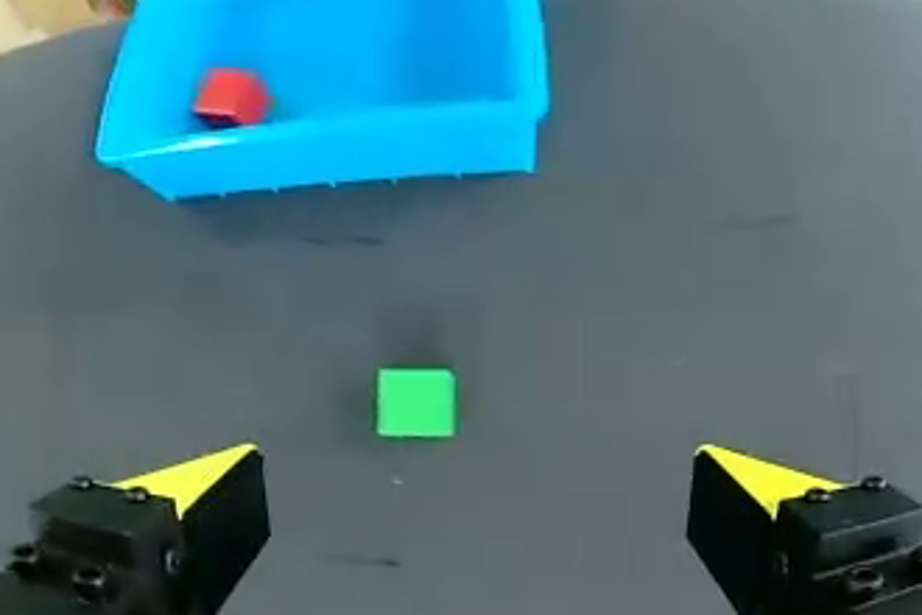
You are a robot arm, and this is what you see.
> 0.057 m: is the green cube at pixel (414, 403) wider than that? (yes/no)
no
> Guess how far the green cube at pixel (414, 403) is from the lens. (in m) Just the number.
0.243
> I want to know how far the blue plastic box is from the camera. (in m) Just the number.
0.265
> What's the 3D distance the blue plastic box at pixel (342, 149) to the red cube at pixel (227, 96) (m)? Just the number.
0.090
